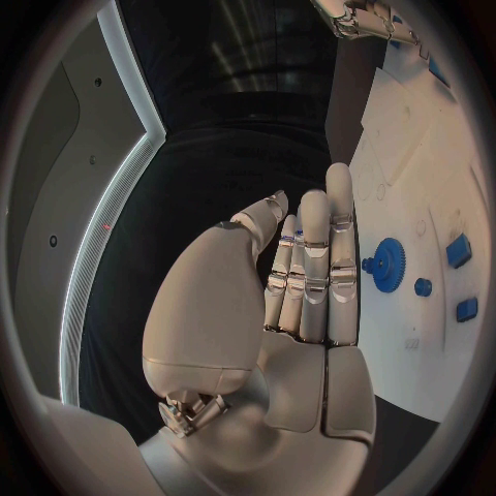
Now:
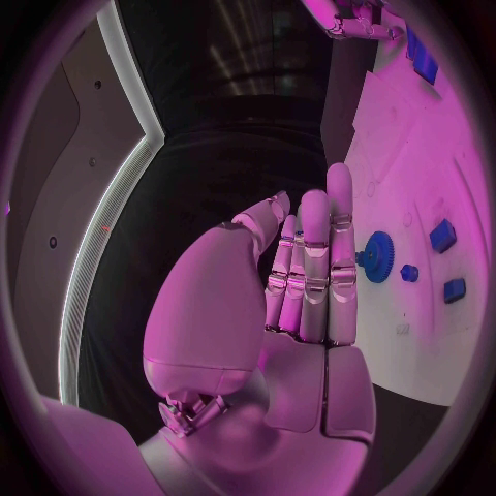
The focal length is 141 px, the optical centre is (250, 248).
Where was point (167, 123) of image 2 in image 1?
[168, 120]
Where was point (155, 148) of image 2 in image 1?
[156, 145]
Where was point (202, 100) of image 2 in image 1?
[203, 97]
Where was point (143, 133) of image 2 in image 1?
[144, 131]
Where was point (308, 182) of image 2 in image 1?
[314, 181]
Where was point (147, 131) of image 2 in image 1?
[148, 129]
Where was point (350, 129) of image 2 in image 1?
[358, 127]
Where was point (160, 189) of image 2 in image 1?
[161, 187]
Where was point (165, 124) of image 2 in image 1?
[166, 121]
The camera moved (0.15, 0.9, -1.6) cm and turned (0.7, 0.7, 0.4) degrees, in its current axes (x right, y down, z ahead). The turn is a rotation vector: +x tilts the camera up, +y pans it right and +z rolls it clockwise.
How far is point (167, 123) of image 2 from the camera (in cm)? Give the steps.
In image 1: (168, 120)
Lens distortion: too large to triangulate
Depth ≈ 121.0 cm
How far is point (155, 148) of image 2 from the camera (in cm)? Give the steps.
In image 1: (156, 145)
Lens distortion: too large to triangulate
Depth ≈ 125.9 cm
